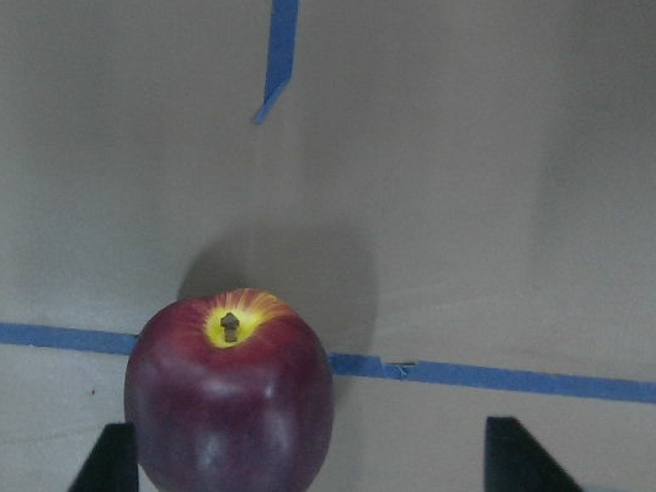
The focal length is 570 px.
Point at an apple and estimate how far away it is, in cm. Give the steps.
Pixel: (230, 381)
Endpoints: (124, 405), (332, 405)
Size in pixels = 332 - 124 = 208 px
True size ~ 7.2 cm
Distance from the camera = focal length * true size / size in pixels = 570 * 7.2 / 208 = 19.7 cm
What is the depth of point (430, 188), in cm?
22.6
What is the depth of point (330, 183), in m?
0.23
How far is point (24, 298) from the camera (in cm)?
24.4
